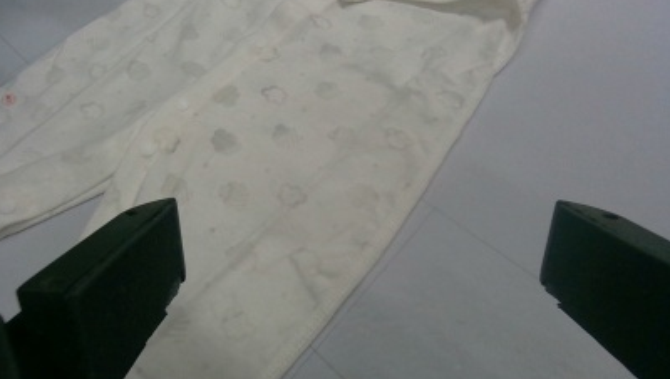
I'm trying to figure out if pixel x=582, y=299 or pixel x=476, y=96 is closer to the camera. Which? pixel x=582, y=299
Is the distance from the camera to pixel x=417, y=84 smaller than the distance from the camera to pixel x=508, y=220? no
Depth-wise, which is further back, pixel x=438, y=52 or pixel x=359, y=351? pixel x=438, y=52
